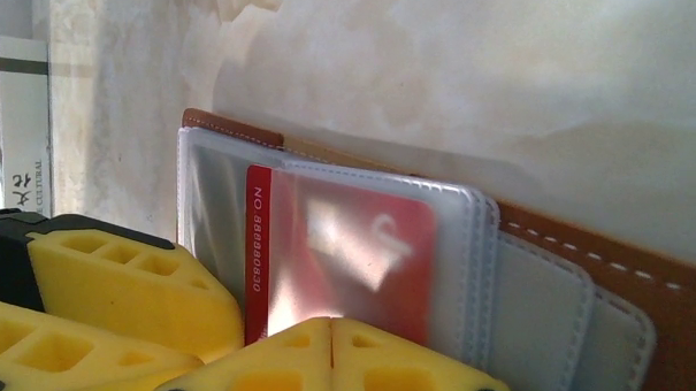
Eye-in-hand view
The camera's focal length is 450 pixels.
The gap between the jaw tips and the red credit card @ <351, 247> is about 20 millimeters.
